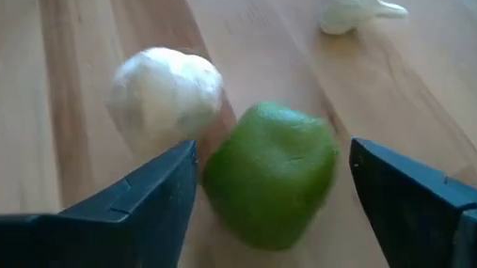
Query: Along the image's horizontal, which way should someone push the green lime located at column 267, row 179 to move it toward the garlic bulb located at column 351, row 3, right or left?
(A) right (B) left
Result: (A)
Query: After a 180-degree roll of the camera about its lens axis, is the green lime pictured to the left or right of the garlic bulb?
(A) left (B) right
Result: (B)
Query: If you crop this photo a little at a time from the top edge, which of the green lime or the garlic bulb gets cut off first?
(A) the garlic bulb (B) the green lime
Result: (A)
